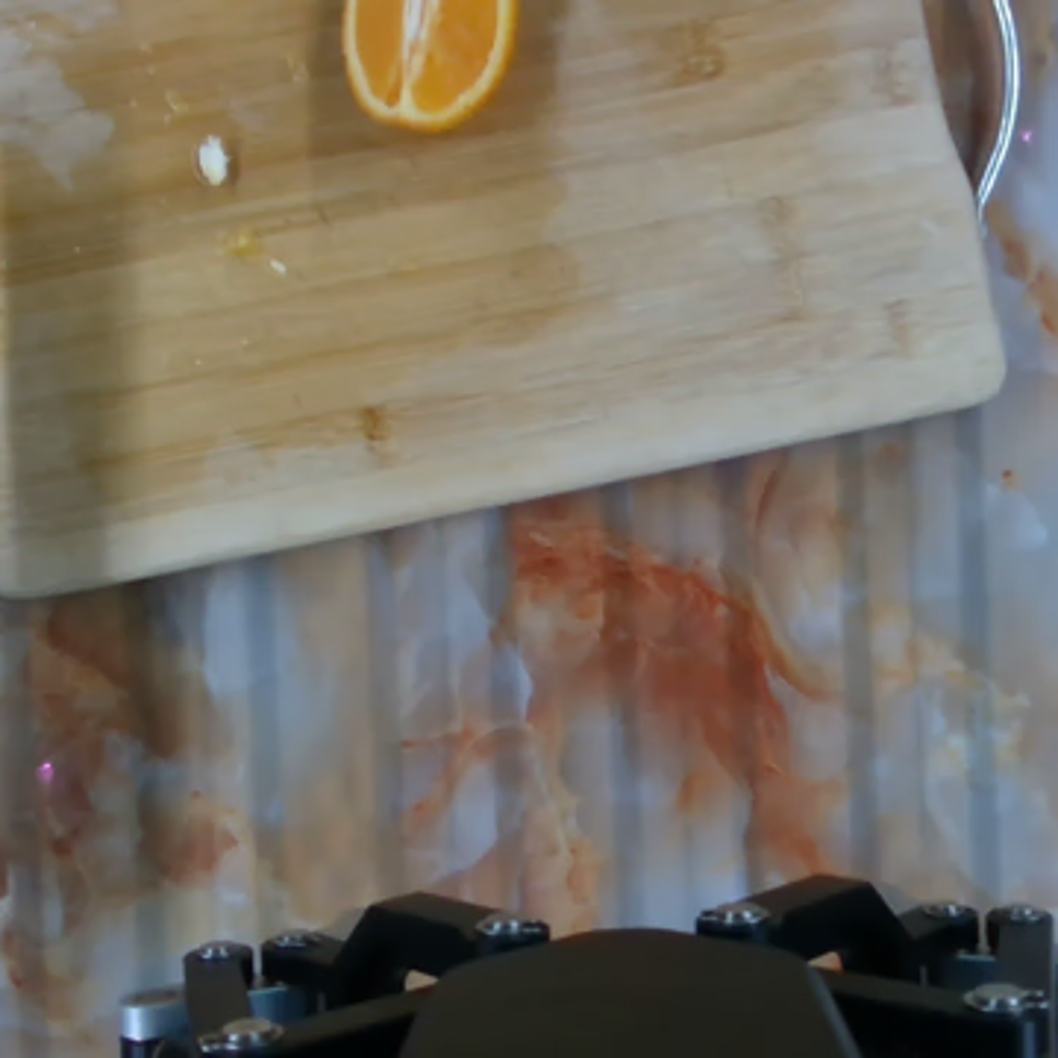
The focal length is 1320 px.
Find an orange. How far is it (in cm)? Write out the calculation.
Pixel: (462, 54)
Opposite edges: (348, 66), (506, 66)
Size in the image = 506 − 348 = 158 px
Physical size ≈ 4.8 cm
Depth = focal length × physical size / size in the image = 1320 × 4.8 / 158 = 40.1 cm
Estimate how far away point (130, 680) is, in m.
0.442
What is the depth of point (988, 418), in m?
0.448
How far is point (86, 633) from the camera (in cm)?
44.1
